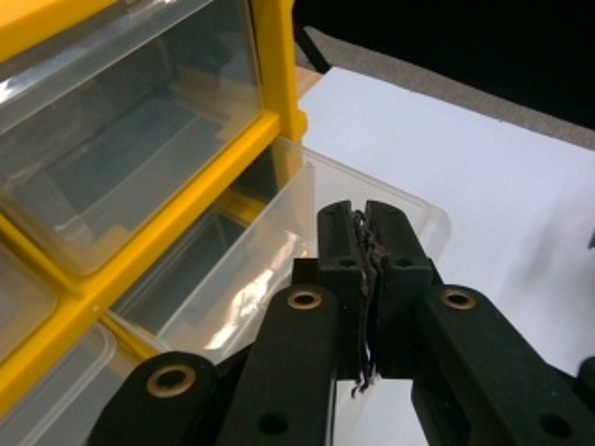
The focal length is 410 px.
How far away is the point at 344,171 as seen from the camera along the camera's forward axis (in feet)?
0.669

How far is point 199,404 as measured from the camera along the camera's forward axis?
0.054 meters

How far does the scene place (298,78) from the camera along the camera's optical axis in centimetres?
61.9

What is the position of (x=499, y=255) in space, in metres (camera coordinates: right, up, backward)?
(0.201, -0.032, -0.390)

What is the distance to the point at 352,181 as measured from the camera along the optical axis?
0.206m

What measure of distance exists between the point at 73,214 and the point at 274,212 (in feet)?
0.292

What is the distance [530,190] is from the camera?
43.5cm

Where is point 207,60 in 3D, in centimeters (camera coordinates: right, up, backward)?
(-3.5, 6.3, -15.9)

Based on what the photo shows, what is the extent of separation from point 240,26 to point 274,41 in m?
0.016

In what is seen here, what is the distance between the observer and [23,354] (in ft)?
0.451

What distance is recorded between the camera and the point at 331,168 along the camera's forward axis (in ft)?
0.679

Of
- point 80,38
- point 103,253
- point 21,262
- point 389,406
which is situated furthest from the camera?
point 389,406

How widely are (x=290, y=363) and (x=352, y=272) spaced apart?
0.026m

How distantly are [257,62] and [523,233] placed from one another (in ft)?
1.128

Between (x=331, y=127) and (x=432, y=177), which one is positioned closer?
(x=432, y=177)

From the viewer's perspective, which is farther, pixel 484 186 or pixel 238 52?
pixel 484 186

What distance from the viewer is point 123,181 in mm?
147
